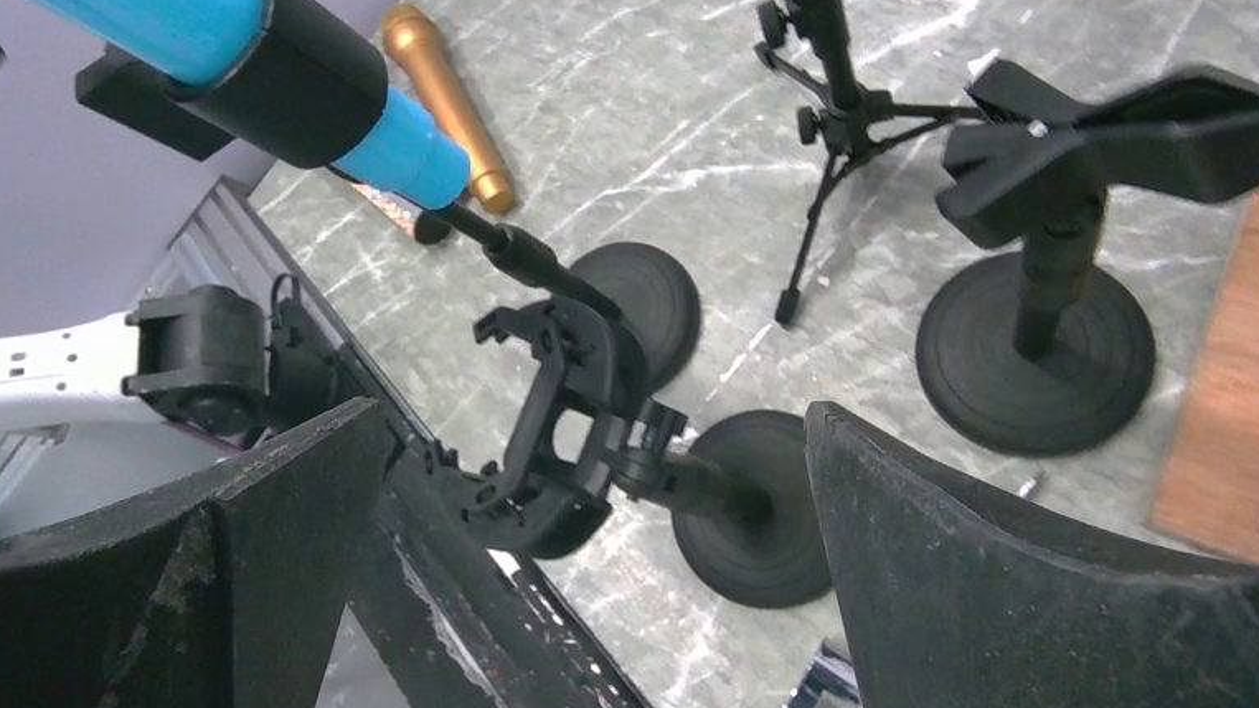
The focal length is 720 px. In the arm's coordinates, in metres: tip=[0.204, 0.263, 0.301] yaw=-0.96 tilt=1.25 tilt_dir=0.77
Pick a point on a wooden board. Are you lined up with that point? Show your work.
Wooden board: pixel (1230, 499)
Spot straight below the gripper: (836, 516)
Gap right in the picture: about 0.174 m
Gap up in the picture: about 0.000 m
Picture right, in the arm's axes = (cos(yaw), sin(yaw)) = (cos(-0.96), sin(-0.96)) = (0.574, -0.819)
Picture up, in the arm's axes = (-sin(yaw), cos(yaw)) = (0.819, 0.574)
Move = gap right * picture right + gap up * picture up = 0.174 * (0.574, -0.819) + 0.000 * (0.819, 0.574) = (0.100, -0.143) m
Goal = tip + move = (0.204, 0.263) + (0.100, -0.143) = (0.304, 0.120) m
Distance to move = sqrt(0.100^2 + (-0.143)^2) = 0.174 m
Lined up (within 0.02 m)? 0.174 >= 0.02, so no
